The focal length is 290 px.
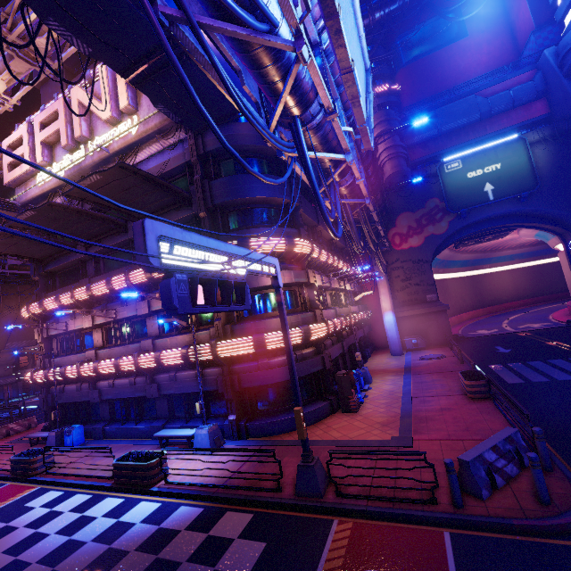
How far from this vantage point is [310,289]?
1620 cm

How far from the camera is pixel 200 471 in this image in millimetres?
11102

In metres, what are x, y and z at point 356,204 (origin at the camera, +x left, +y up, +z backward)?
(-3.93, 4.48, -15.83)

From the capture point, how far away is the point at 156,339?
16.3 metres

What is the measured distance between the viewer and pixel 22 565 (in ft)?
25.9

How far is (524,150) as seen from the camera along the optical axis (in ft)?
88.4

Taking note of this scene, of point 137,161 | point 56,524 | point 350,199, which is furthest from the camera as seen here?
point 137,161

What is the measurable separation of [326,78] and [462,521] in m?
12.2

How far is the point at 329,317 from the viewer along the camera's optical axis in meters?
18.8

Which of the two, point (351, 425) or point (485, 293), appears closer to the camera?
point (351, 425)

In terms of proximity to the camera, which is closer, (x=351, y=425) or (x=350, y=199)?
(x=351, y=425)

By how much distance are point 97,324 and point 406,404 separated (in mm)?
18870

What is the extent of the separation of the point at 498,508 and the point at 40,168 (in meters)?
10.2

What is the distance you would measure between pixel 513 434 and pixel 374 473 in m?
4.16

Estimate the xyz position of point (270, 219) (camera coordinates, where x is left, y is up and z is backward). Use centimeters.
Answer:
(82, 369, -1584)

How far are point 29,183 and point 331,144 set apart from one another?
22.2 metres

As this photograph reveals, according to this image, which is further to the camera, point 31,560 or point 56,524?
point 56,524

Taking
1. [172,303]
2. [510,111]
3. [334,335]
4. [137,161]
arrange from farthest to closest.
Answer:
1. [510,111]
2. [334,335]
3. [137,161]
4. [172,303]

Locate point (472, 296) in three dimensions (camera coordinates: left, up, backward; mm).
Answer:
(-34330, -2048, -52438)

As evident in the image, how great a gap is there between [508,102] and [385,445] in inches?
1439

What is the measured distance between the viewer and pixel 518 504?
21.9 ft

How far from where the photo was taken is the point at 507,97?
2939 cm

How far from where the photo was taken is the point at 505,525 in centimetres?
624
